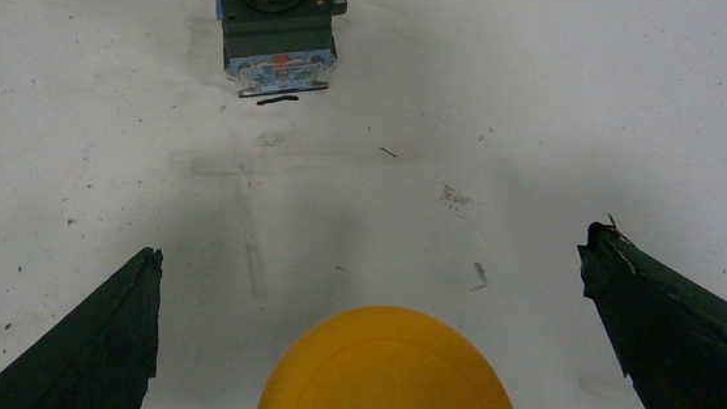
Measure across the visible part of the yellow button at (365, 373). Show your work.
Real size ≈ 3.3 cm
Opposite edges: (272, 373), (495, 373)
Size in pixels = 495 − 272 = 223 px
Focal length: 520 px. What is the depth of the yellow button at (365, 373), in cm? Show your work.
Distance = focal length × real size ÷ size in pixels = 520 × 3.3 ÷ 223 = 7.7 cm
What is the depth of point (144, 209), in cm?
16.5
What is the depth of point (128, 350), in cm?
8.5
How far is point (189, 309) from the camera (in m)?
0.152
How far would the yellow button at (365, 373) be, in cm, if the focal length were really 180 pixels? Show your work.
Distance = focal length × real size ÷ size in pixels = 180 × 3.3 ÷ 223 = 2.7 cm
